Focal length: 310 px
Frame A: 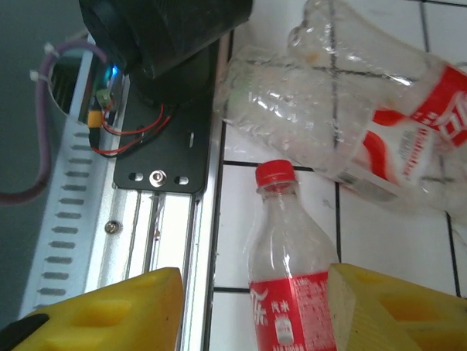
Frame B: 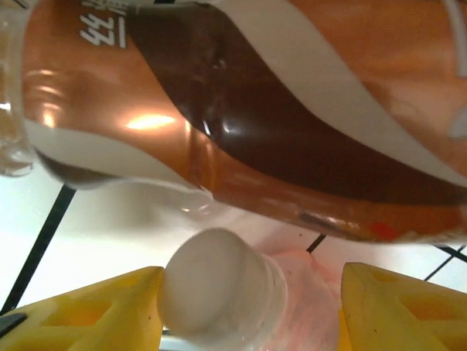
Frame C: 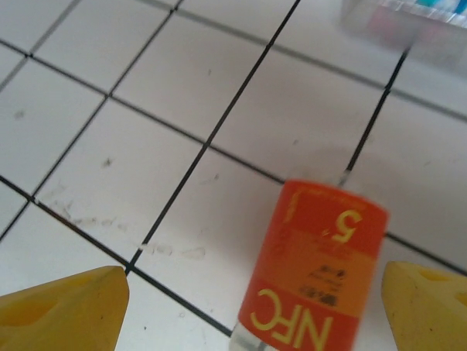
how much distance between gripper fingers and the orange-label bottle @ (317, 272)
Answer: About 5.2 cm
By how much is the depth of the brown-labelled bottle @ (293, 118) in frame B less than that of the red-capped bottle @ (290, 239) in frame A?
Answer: 16.2 cm
